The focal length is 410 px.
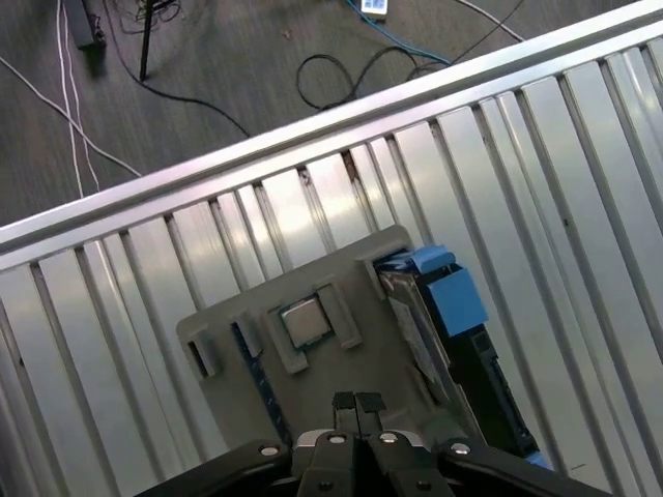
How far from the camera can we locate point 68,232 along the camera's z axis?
0.34 metres

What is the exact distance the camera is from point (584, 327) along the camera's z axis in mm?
350

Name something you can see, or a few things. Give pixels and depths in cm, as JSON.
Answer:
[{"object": "small square chip", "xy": [307, 322], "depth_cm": 32.8}, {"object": "grey holder", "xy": [332, 274], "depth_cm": 33.5}, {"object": "slatted table", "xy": [580, 185], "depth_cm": 35.4}]

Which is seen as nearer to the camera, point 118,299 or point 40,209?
point 118,299

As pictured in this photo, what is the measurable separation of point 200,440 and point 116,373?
0.09 meters

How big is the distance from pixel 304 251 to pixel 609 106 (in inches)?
11.62

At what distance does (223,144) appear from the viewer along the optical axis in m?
1.20

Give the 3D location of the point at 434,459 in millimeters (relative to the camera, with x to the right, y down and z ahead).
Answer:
(27, 53, 105)

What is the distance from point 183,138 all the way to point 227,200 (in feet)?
3.15

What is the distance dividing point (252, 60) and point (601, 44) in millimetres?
1040

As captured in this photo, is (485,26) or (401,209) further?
(485,26)

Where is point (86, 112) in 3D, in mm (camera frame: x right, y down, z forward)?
(-713, -414, 1197)

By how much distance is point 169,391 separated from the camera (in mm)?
343

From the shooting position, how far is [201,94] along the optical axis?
1200 mm

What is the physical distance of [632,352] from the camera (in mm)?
350

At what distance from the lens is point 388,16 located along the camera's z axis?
47.81 inches

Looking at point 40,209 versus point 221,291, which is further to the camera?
point 40,209

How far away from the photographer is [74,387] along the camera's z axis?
34.3cm
